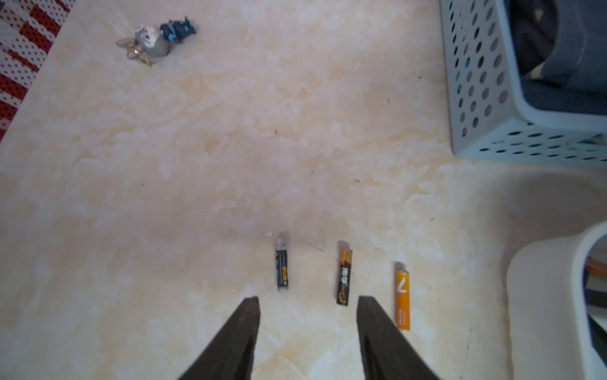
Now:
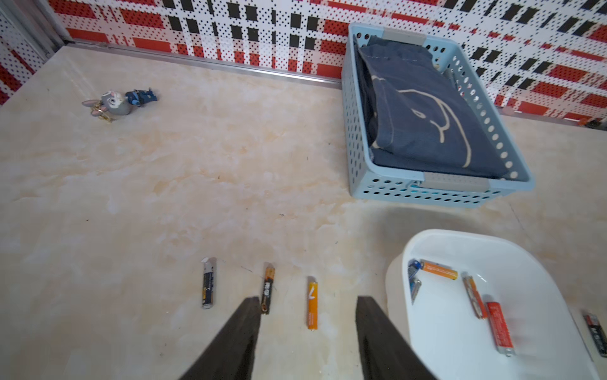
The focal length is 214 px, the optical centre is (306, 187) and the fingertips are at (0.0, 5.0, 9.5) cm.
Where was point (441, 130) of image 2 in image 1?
out of view
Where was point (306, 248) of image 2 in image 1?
[391, 225]
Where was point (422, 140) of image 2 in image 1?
out of view
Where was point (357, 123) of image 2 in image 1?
[484, 39]
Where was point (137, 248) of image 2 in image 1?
[196, 218]
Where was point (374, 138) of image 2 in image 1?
[538, 60]
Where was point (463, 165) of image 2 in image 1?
out of view
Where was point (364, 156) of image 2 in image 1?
[506, 93]
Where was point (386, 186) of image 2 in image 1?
[526, 141]
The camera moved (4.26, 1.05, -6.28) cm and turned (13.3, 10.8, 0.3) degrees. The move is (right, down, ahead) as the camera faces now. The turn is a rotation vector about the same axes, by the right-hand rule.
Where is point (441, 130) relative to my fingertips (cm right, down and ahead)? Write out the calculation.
Same point in image 1: out of view, so can't triangulate
Depth ≈ 24.9 cm
Right of the camera ≈ 15.7 cm
Down from the camera ≈ -6.2 cm
From the fingertips = (right, down, depth) - fingertips = (15.7, -6.2, 24.9) - (0.0, 5.0, 9.5) = (15.7, -11.2, 15.4) cm
Would closing now pinch that exact spot? no
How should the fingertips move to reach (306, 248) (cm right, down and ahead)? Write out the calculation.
Same point in image 1: (391, 225)
Lens distortion: small
Corrected for the turn = (391, 225) rotated by (-13.3, -10.8, -0.3) degrees = (351, 275)
Parallax in x = 351 - 306 = 45 px
Pixels from centre = 351 - 306 = 45 px
Depth = (focal length × move right - pixels from centre × move ahead) / parallax = (214 × 4.26 - 45 × (-6.28)) / 45 = (911.64 - (-282.6)) / 45 = 1194.24 / 45 = 26.5 cm
Right of the camera ≈ 0.0 cm
Down from the camera ≈ 7.0 cm
From the fingertips = (right, down, depth) - fingertips = (0.0, 7.0, 26.5) - (0.0, 5.0, 9.5) = (0.0, 2.0, 17.0) cm
Would closing now pinch that exact spot? no
